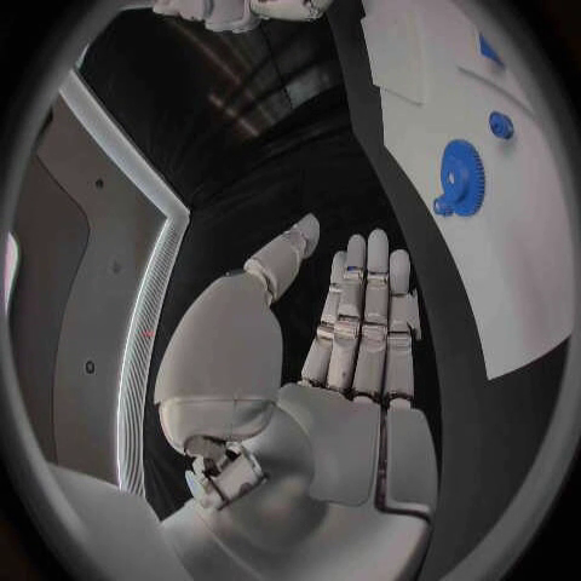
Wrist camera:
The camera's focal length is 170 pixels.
Relative to the camera, is the spot at (160, 196) nearer than the spot at (264, 139)? True or false? False
What's the depth of the spot at (256, 151) in this frame? Tell me briefly. Close to 103.9 centimeters.
What's the distance to the spot at (216, 211) from the camera position? Tell me briefly. 113.7 centimeters.
Figure out whether the spot at (193, 263) or the spot at (180, 190) is nearer the camera. Tell me briefly. The spot at (193, 263) is the nearer one.
